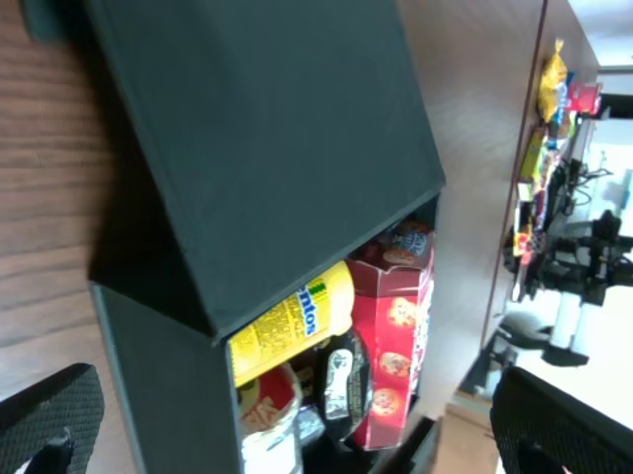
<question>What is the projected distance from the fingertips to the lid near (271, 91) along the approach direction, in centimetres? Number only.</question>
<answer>10.3</answer>
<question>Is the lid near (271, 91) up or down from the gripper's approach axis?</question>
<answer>up</answer>
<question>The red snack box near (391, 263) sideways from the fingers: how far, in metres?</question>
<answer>right by 0.056</answer>
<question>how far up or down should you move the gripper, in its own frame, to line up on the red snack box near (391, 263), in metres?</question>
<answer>down by 0.048</answer>
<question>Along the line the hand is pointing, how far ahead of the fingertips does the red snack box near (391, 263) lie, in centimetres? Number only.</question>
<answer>13.9</answer>
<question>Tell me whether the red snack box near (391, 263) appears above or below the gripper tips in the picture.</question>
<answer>above</answer>
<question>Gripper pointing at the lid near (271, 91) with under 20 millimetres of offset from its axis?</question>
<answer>nope</answer>
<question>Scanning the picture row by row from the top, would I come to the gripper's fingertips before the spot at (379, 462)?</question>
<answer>yep</answer>
